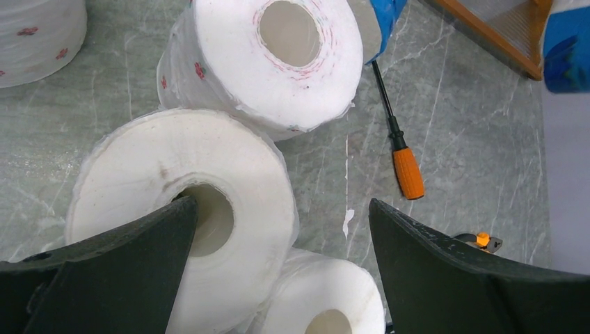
Q1. How much more must the gripper move forward for its fingers to be level with the screwdriver? In cm, please. Roughly is fine.
A1. Approx. 15 centimeters.

Q2. How far to the side of the end effector does the screwdriver lie? In cm, please. Roughly is fine.
A2. 14 centimeters right.

Q3. Hey, is the white roll near (187, 152) within 3 centimeters of your fingertips right now? True or false?
A3. False.

